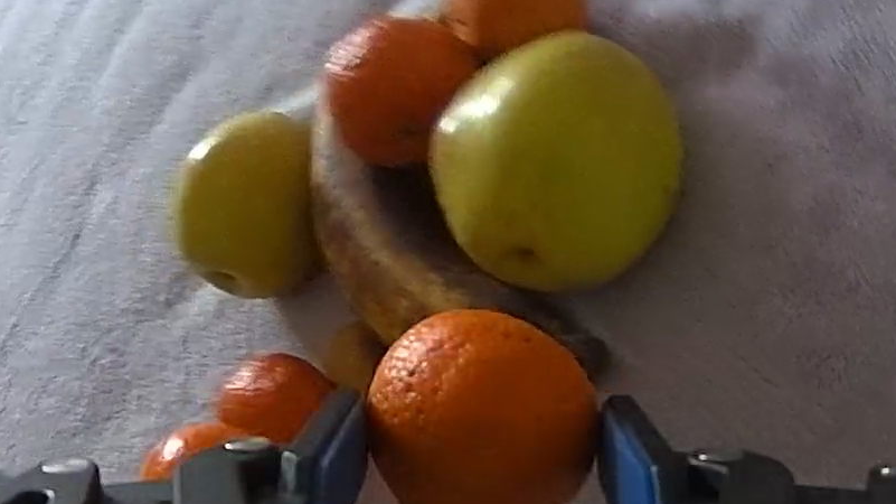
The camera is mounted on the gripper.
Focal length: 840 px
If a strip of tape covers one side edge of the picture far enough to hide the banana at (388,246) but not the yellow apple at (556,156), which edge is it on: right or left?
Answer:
left
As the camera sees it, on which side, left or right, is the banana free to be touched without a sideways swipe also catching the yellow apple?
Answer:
left
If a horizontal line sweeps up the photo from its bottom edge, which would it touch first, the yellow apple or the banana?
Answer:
the banana
